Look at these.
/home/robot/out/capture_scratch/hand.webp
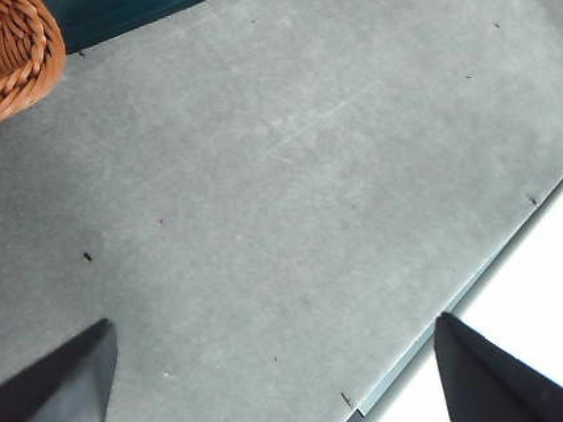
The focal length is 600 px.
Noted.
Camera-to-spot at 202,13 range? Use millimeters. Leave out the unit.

392

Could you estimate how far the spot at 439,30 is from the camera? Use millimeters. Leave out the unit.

478

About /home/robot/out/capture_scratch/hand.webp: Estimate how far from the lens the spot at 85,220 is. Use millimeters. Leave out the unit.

313

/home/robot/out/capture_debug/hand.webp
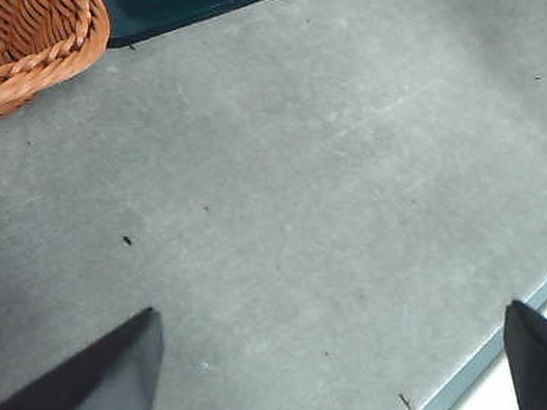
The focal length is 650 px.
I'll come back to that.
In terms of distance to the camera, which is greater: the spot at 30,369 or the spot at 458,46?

spot at 458,46

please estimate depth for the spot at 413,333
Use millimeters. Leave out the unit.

348

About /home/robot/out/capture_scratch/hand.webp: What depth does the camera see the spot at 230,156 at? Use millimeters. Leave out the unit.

361

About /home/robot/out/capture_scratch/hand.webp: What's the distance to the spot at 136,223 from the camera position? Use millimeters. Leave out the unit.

324

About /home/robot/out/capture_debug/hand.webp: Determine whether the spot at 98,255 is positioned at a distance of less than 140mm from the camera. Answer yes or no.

No

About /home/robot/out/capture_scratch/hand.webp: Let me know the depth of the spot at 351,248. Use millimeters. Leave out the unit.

372

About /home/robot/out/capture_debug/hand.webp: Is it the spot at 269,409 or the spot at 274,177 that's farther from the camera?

spot at 274,177

